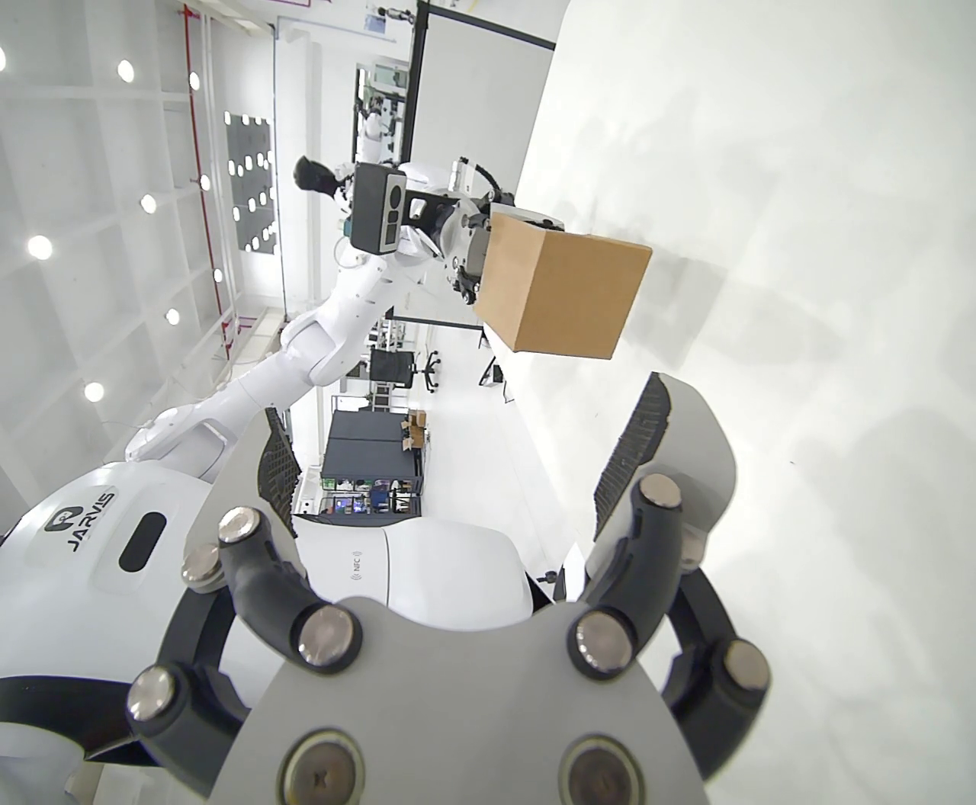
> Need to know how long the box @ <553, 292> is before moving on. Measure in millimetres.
Around 117 millimetres
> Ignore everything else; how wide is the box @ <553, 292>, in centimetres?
Around 7.9 centimetres
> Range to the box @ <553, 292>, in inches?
Around 9.4 inches
